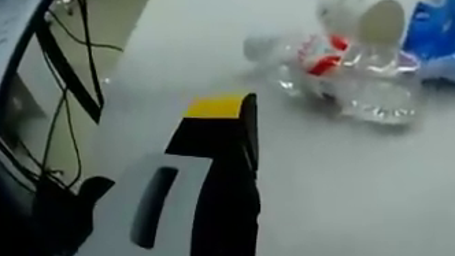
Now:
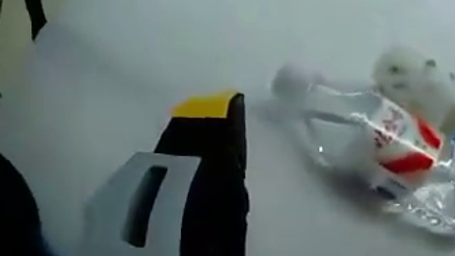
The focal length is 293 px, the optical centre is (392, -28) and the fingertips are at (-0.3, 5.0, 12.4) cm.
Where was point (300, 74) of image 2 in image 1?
[260, 39]
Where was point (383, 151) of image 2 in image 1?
[304, 63]
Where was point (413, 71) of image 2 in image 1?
[332, 7]
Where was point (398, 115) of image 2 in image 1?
[315, 38]
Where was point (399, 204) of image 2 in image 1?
[351, 107]
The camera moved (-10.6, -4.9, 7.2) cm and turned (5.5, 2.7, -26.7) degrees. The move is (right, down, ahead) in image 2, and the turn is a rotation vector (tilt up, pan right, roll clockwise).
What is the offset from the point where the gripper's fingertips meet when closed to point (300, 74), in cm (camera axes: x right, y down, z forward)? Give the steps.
Match in image 1: (260, 39)
Lens distortion: too large to triangulate
Depth by eye ≈ 18.6 cm
Right of the camera ≈ -6.4 cm
Down from the camera ≈ 7.0 cm
Offset = (right, down, depth) - fingertips = (-6.4, 7.0, 18.6) - (-0.3, 5.0, 12.4) = (-6.1, 2.0, 6.2) cm
Is that point where the fingertips would close? no
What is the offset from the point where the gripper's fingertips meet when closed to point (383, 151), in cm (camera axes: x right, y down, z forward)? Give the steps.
Match in image 1: (304, 63)
Lens distortion: too large to triangulate
Depth by eye ≈ 14.3 cm
Right of the camera ≈ -0.6 cm
Down from the camera ≈ 10.1 cm
Offset = (right, down, depth) - fingertips = (-0.6, 10.1, 14.3) - (-0.3, 5.0, 12.4) = (-0.3, 5.1, 1.9) cm
Is that point where the fingertips would close? no
